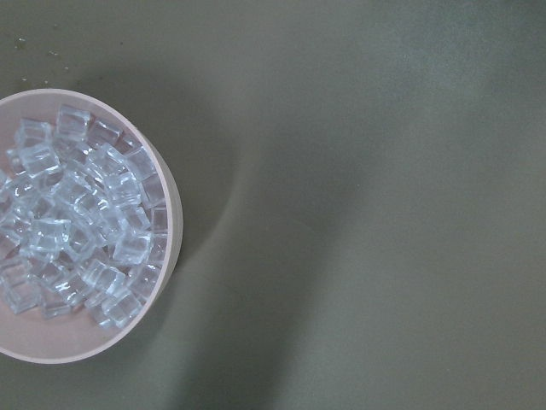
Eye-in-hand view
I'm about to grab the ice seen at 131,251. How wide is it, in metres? I'd estimate 0.026 m.
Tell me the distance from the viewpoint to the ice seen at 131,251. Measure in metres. 0.313 m from the camera.
